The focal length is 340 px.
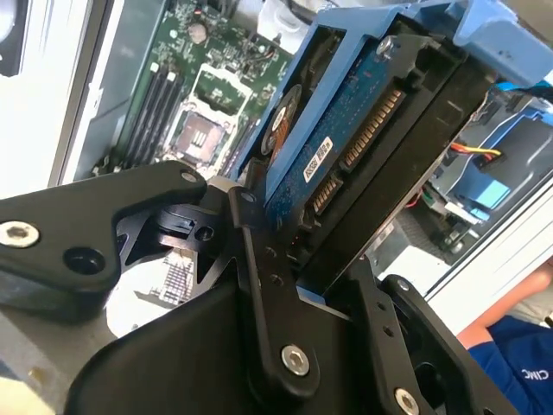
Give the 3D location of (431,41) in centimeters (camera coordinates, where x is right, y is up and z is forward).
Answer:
(3.8, 4.0, 8.2)

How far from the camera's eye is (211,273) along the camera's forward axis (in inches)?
4.11

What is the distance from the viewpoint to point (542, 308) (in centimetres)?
107.6

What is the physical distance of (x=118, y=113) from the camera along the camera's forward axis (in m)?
0.412

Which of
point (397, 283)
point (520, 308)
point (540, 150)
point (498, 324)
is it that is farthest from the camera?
point (520, 308)

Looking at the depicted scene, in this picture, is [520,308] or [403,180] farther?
[520,308]

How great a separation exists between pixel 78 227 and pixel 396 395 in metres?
0.075

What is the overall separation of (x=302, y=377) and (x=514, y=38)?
8.3cm

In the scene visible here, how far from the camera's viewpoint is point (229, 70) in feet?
1.351

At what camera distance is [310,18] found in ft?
1.017

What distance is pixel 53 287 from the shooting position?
0.060 metres

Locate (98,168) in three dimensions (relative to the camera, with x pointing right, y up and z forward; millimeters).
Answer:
(-225, 48, 433)

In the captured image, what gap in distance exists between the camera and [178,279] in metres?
0.588

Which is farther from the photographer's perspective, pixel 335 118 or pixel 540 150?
pixel 540 150

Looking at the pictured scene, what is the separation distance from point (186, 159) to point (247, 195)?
0.374 m

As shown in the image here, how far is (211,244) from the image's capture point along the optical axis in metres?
0.110

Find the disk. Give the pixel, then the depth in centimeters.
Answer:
(346, 165), 9.8 centimeters

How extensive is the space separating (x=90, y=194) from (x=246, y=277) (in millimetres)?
43
